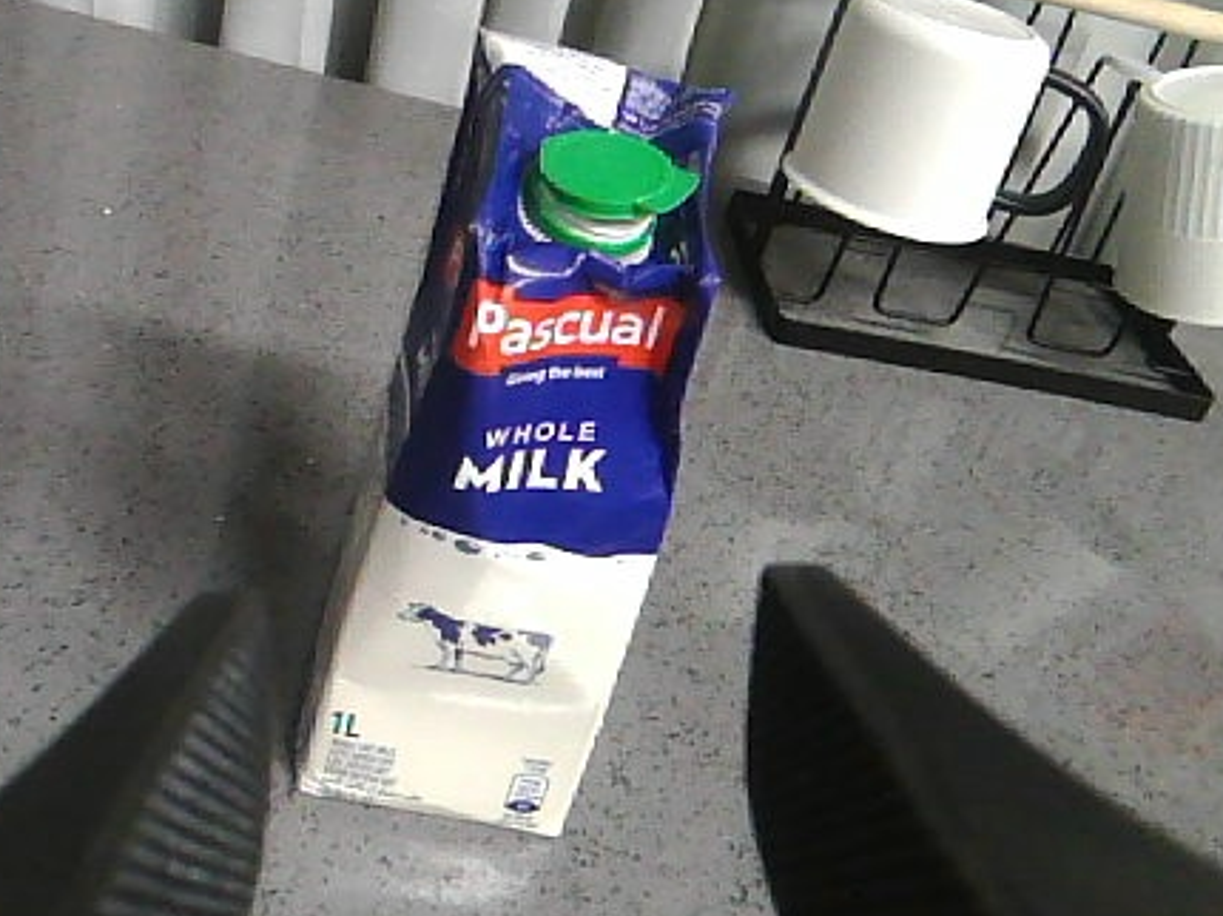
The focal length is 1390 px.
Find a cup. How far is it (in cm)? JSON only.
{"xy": [931, 78], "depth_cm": 57.9}
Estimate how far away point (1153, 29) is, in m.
0.648
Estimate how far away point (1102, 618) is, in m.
0.537
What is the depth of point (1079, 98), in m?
0.600
